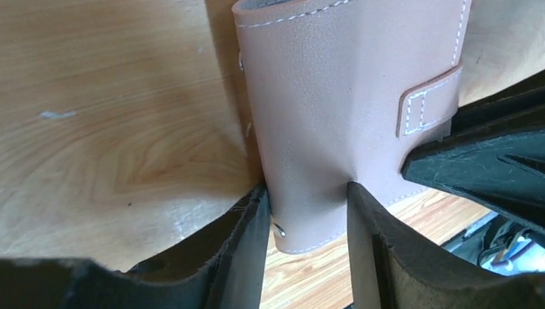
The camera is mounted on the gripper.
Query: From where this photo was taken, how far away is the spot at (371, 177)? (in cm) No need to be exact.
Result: 15 centimeters
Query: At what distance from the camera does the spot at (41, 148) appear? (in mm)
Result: 99 millimeters
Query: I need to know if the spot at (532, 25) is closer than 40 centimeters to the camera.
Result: yes
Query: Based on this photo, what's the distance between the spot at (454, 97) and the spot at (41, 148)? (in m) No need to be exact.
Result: 0.13 meters
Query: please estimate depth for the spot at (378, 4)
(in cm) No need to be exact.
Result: 10 centimeters
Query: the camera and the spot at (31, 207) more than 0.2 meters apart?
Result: no
